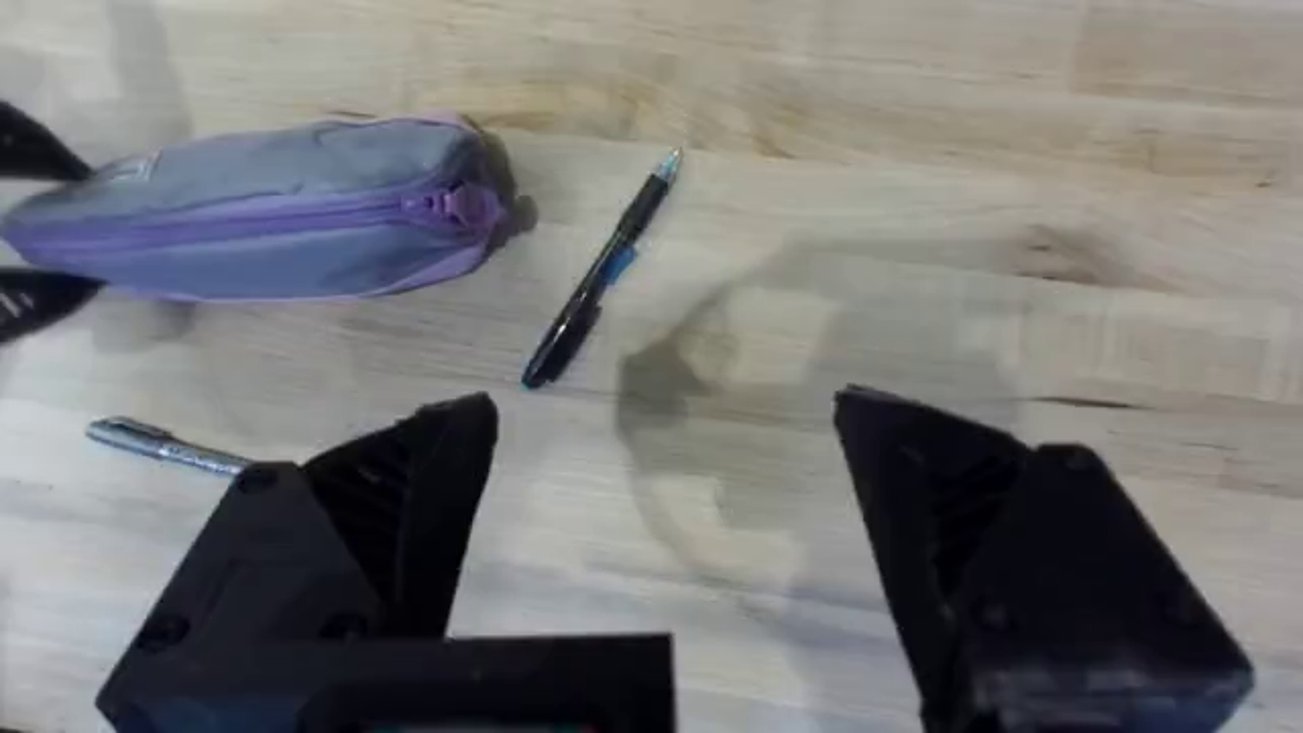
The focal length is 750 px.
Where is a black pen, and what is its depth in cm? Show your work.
Position in the image: (577, 316)
Endpoints: (533, 388), (679, 148)
Span in the image = sqrt((679 - 533)**2 + (388 - 148)**2) = 281 px
Physical span ~ 14.4 cm
Distance = focal length * physical span / span in the image = 750 * 14.4 / 281 = 38.4 cm
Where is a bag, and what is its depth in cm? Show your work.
Position in the image: (332, 210)
Endpoints: (251, 134), (259, 297)
Span in the image = sqrt((259 - 251)**2 + (297 - 134)**2) = 163 px
Physical span ~ 7.3 cm
Distance = focal length * physical span / span in the image = 750 * 7.3 / 163 = 33.6 cm
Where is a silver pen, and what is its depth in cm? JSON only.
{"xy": [125, 434], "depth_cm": 41.4}
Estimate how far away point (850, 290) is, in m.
0.376
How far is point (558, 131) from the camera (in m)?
0.387
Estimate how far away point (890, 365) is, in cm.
37.6
